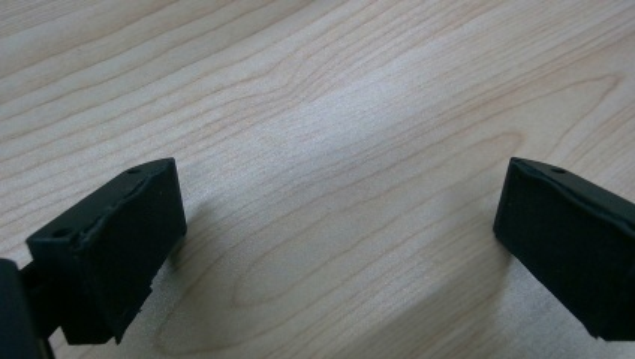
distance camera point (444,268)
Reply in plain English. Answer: That's 9.3 centimeters.
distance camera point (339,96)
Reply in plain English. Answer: That's 11.5 centimeters.
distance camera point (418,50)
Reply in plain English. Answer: That's 12.4 centimeters.
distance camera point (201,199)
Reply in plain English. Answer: That's 10.0 centimeters.
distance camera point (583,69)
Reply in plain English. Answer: That's 12.2 centimeters.
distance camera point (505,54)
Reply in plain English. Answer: That's 12.4 centimeters.
